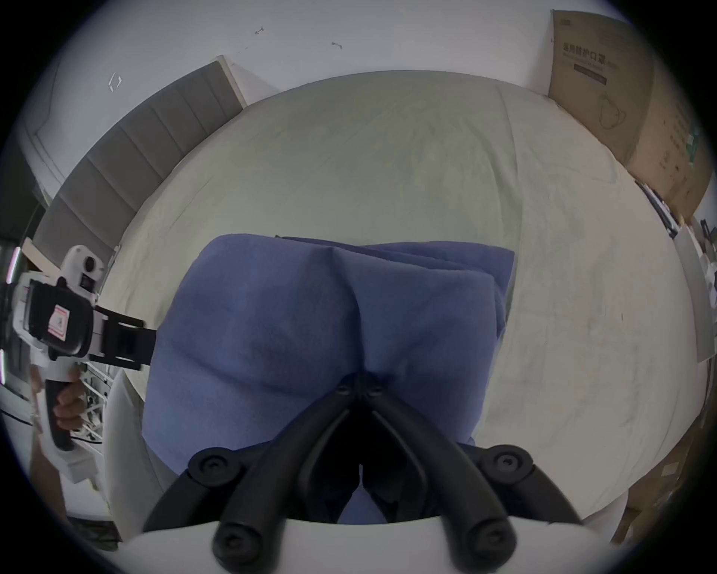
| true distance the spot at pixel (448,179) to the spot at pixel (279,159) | 23.3 cm |
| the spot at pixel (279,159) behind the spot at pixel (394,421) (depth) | 19.4 cm |
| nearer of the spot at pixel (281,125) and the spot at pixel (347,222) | the spot at pixel (347,222) |
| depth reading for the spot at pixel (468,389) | 9.1 cm |
